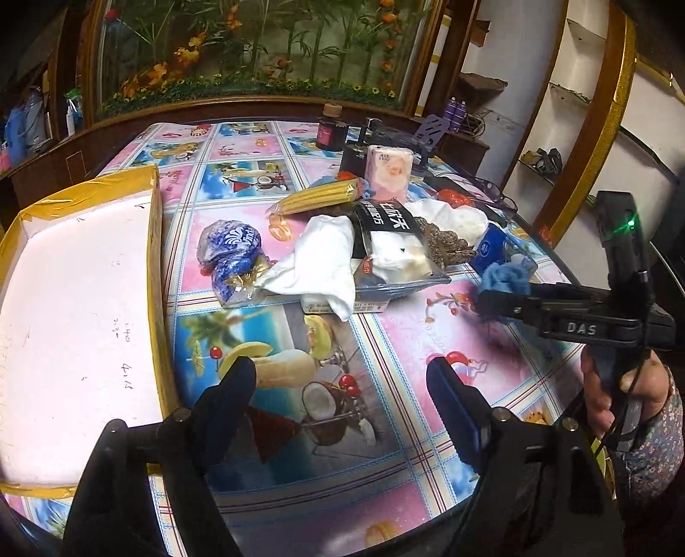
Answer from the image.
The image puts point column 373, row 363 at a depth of 17.6 centimeters.
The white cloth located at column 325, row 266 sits 17.5 centimeters from the camera.
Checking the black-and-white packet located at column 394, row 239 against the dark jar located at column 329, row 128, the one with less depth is the black-and-white packet.
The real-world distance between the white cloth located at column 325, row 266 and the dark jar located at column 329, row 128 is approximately 37.9 centimeters.
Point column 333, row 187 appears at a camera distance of 24.1 centimeters.
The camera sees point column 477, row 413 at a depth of 6.9 centimeters.
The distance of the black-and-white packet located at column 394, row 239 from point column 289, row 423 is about 14.0 centimeters.
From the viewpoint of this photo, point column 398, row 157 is 27.7 centimeters away.
